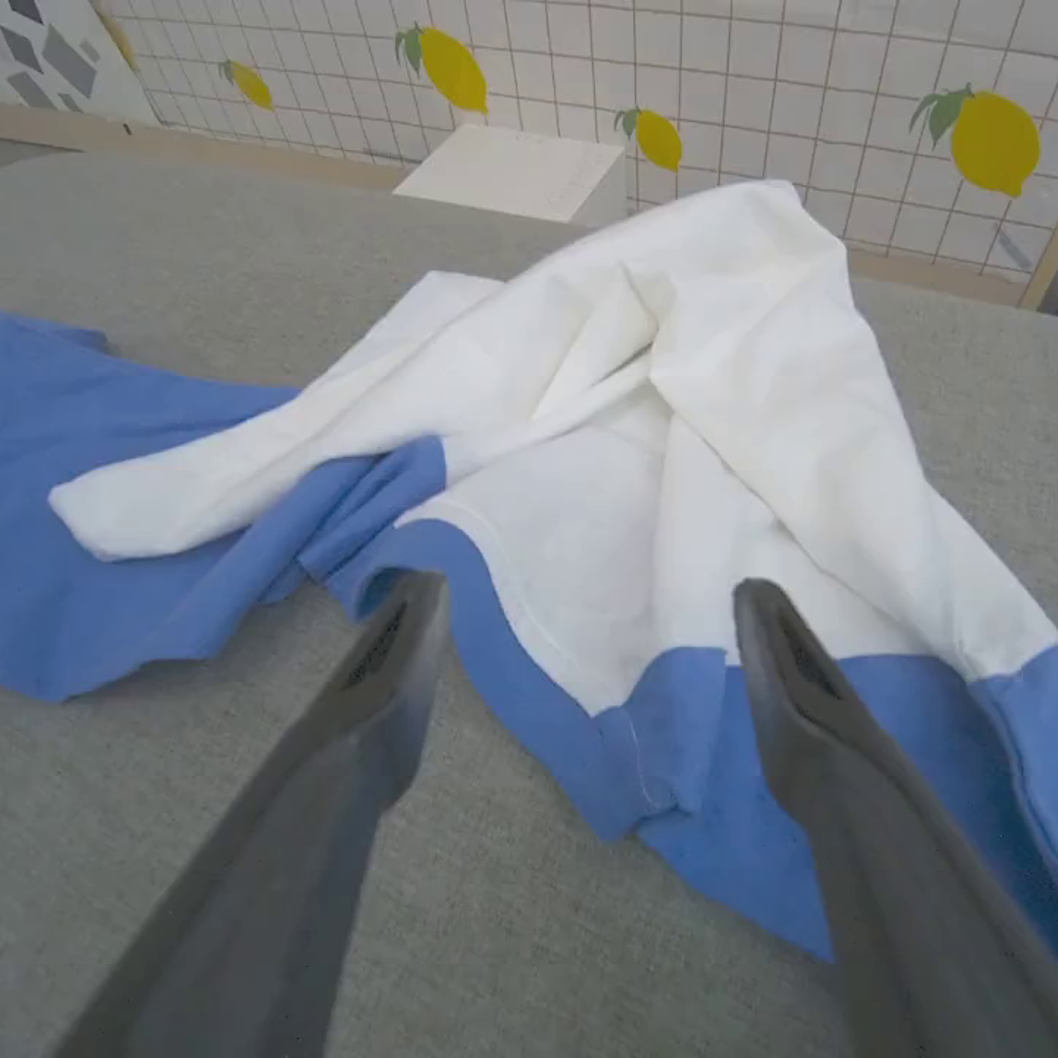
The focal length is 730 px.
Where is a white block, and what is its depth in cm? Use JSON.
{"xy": [507, 171], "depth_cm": 83.4}
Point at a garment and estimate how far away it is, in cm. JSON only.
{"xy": [604, 435], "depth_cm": 24.6}
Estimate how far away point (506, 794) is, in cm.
19.1
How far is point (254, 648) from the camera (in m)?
0.223
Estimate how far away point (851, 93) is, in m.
0.686
